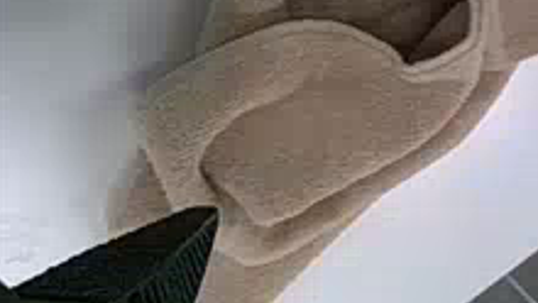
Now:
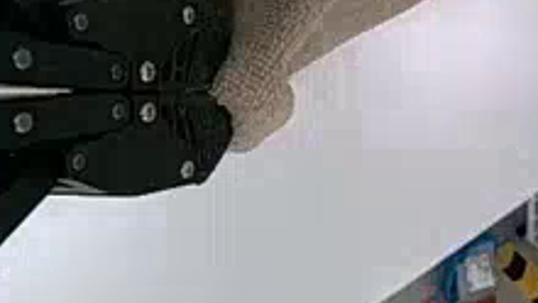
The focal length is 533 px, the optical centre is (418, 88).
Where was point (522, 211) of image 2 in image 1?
hidden
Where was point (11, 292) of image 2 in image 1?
out of view
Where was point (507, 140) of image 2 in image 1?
[434, 257]
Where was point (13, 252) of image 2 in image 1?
out of view
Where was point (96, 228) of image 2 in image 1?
out of view
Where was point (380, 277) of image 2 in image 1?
out of view
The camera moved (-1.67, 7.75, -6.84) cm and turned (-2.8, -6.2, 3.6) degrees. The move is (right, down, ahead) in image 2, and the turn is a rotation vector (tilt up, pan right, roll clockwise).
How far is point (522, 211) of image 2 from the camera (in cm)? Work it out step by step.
In image 1: hidden, so can't triangulate
Depth by eye ≈ 235.5 cm
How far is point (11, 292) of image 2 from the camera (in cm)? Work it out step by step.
In image 1: out of view, so can't triangulate
Depth by eye ≈ 33.2 cm
